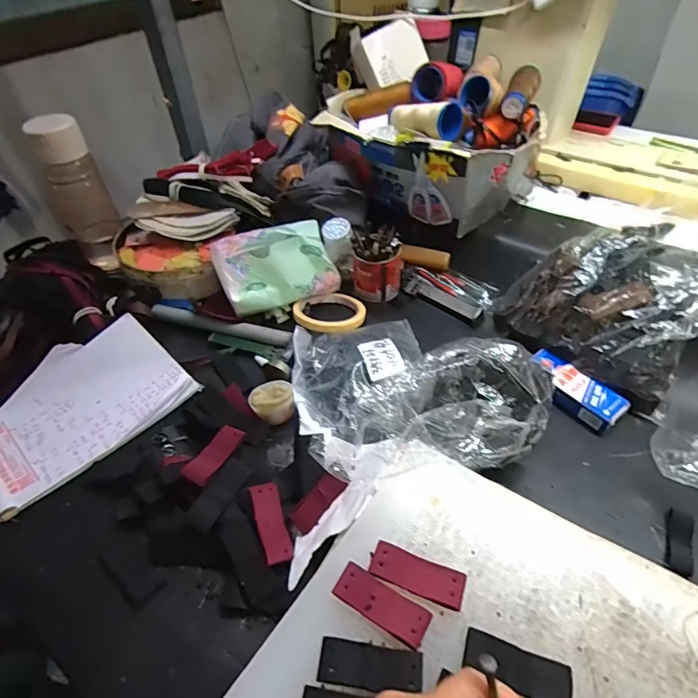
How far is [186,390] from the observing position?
0.504m

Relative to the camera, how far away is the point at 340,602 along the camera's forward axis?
0.316 metres

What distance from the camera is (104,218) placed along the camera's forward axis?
0.725 m

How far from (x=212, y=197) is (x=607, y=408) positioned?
22.98 inches

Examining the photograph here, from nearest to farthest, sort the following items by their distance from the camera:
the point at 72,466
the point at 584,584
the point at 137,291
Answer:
the point at 584,584 → the point at 72,466 → the point at 137,291

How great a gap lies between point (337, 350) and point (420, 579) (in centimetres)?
25.2

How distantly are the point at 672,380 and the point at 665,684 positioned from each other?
0.293m

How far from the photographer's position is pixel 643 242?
47.1 centimetres

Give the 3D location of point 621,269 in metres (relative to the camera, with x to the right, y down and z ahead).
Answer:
(0.290, -0.085, 0.472)

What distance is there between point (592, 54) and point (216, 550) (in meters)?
0.843

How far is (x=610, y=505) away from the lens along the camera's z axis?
415 mm

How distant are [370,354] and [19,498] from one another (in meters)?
0.367

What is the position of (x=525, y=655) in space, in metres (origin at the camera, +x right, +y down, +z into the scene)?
(0.115, 0.199, 0.289)

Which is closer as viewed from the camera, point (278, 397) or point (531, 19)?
point (278, 397)

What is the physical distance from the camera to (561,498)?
422 millimetres

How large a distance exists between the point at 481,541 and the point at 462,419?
10.1 cm

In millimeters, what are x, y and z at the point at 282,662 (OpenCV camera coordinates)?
(-43, 206, 291)

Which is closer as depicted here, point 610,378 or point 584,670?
point 584,670

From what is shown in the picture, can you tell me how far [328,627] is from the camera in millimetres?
304

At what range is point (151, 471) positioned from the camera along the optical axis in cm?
41.4

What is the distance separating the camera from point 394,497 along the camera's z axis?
1.219 ft

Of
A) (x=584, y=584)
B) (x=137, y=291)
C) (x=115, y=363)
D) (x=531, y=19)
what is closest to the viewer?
(x=584, y=584)

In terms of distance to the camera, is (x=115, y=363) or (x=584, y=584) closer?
(x=584, y=584)
